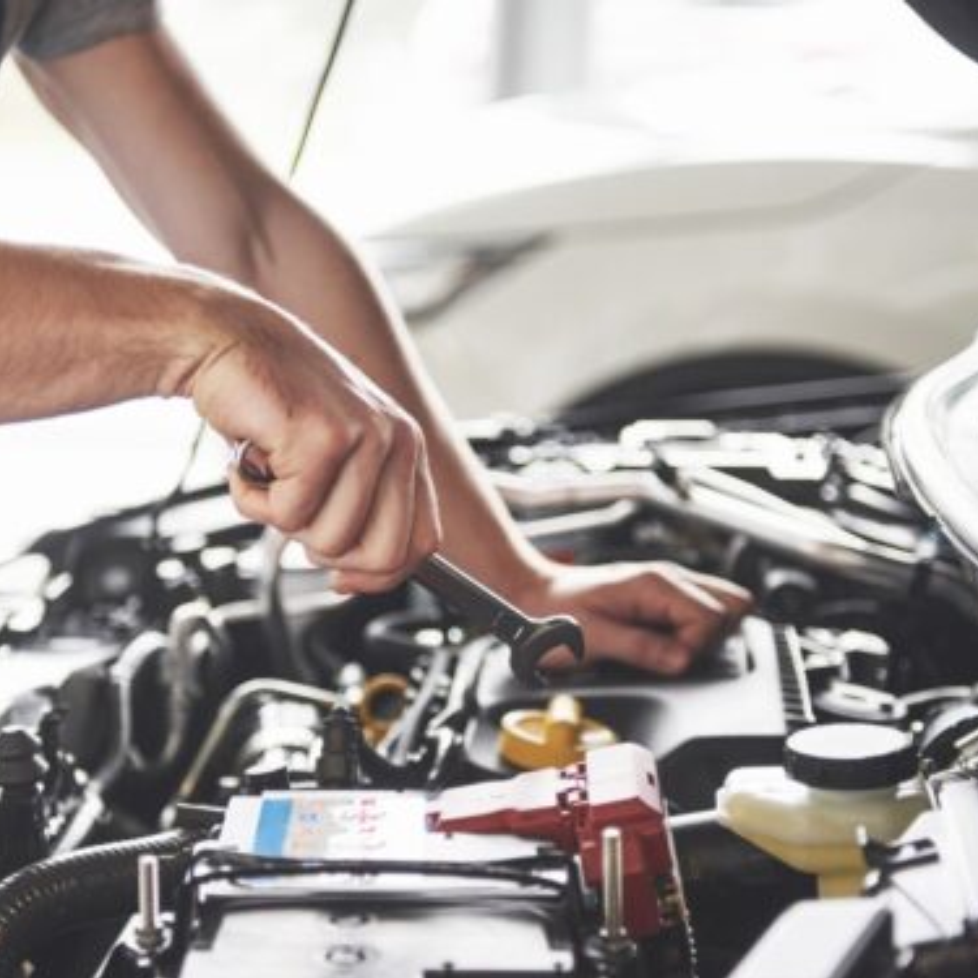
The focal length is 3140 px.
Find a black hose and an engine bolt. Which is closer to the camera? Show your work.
Black hose: pixel (61, 903), depth ≈ 149.4 cm
Engine bolt: pixel (611, 885), depth ≈ 133.0 cm
Compare the depths: 133.0 < 149.4
Closer to the camera: engine bolt
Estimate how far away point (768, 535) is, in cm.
207.1
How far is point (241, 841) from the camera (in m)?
1.423
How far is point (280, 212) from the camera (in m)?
2.002
